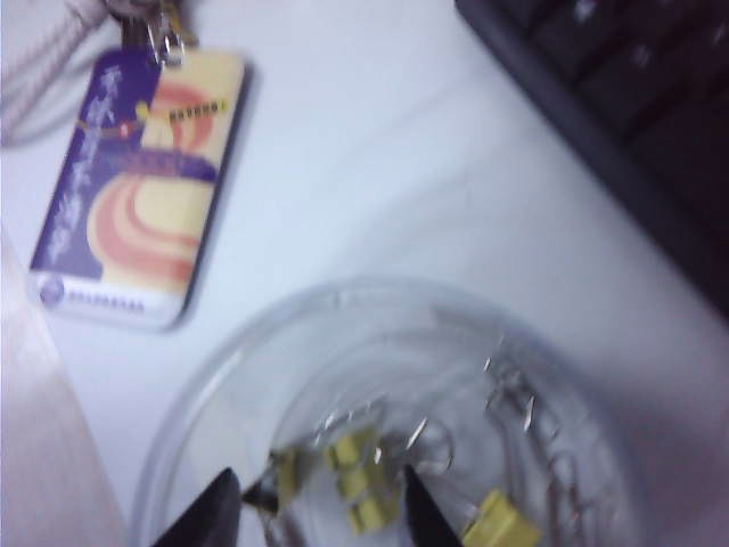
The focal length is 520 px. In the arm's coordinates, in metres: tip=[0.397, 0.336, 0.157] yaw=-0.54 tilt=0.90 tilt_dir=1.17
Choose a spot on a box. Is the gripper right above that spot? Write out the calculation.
Box: pixel (229, 365)
Where the gripper would land: (377, 467)
Gap right in the picture ≈ -0.053 m
Gap up in the picture ≈ 0.032 m
Picture right, in the arm's axes = (cos(yaw), sin(yaw)) = (cos(-0.54), sin(-0.54)) = (0.858, -0.514)
Picture up, in the arm's axes = (-sin(yaw), cos(yaw)) = (0.514, 0.858)
Move = gap right * picture right + gap up * picture up = -0.053 * (0.858, -0.514) + 0.032 * (0.514, 0.858) = (-0.029, 0.055) m
Target = tip + move = (0.397, 0.336) + (-0.029, 0.055) = (0.368, 0.391) m
Length of the move = sqrt((-0.029)^2 + 0.055^2) = 0.062 m
Lined up (within 0.02 m)? 0.062 >= 0.02, so no
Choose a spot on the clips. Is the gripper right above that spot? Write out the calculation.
Clips: pixel (362, 484)
Where the gripper would land: (377, 467)
Gap right in the picture ≈ -0.003 m
Gap up in the picture ≈ -0.004 m
Picture right, in the arm's axes = (cos(yaw), sin(yaw)) = (cos(-0.54), sin(-0.54)) = (0.858, -0.514)
Picture up, in the arm's axes = (-sin(yaw), cos(yaw)) = (0.514, 0.858)
Move = gap right * picture right + gap up * picture up = -0.003 * (0.858, -0.514) + (-0.004) * (0.514, 0.858) = (-0.005, -0.002) m
Target = tip + move = (0.397, 0.336) + (-0.005, -0.002) = (0.392, 0.334) m
Length of the move = sqrt((-0.005)^2 + (-0.002)^2) = 0.005 m
Lined up (within 0.02 m)? 0.005 < 0.02, so yes
